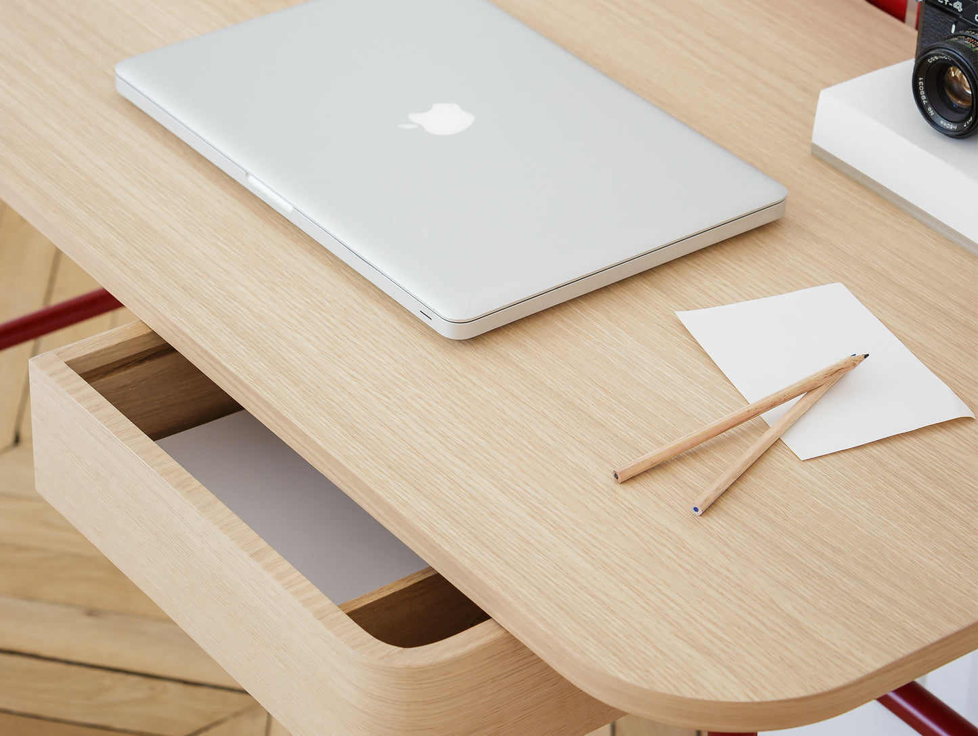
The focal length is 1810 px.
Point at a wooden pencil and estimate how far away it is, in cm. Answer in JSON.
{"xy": [736, 418], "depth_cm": 97.2}
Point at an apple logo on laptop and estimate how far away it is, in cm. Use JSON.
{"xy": [441, 120], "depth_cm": 111.4}
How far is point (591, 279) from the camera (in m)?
1.043
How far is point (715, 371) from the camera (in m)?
1.017
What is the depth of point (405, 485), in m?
0.940
